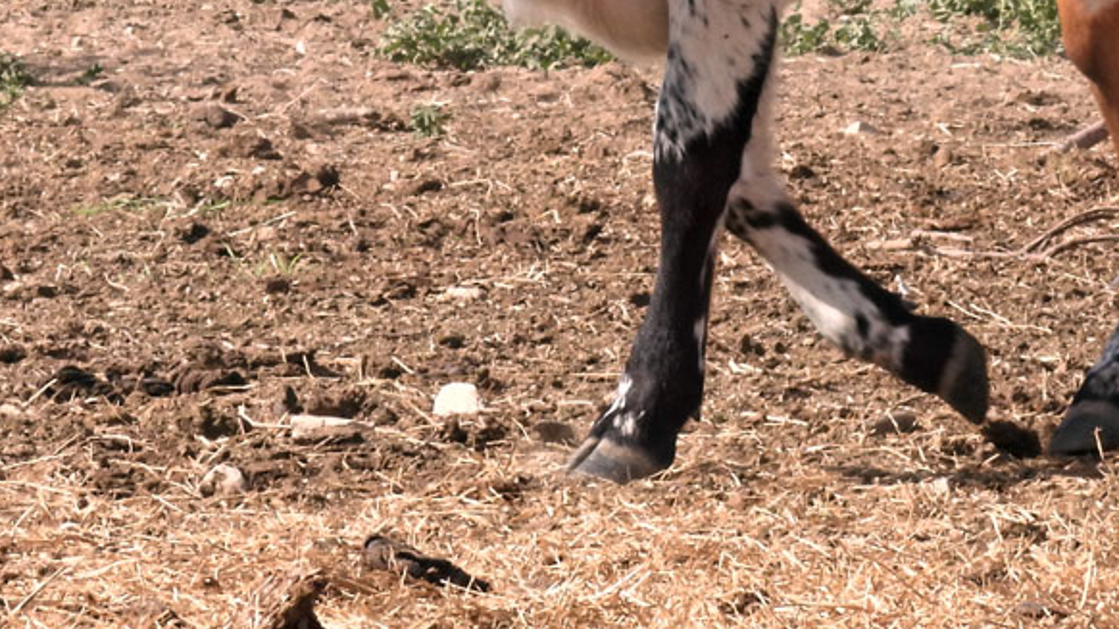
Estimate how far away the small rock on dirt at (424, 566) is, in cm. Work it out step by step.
Opposite edges: (360, 549), (489, 586)
Physical span ~ 19.8 cm
Apparent span = sqrt((489 - 360)**2 + (586 - 549)**2) = 134 px
Focal length ~ 5550 px
Distance from the camera = focal length * physical span / apparent span = 5550 * 19.8 / 134 = 820.1 cm
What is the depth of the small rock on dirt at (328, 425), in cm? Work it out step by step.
Opposite edges: (285, 425), (368, 432)
Physical span ~ 14.9 cm
Apparent span = sqrt((368 - 285)**2 + (432 - 425)**2) = 83 px
Distance from the camera = focal length * physical span / apparent span = 5550 * 14.9 / 83 = 996.3 cm
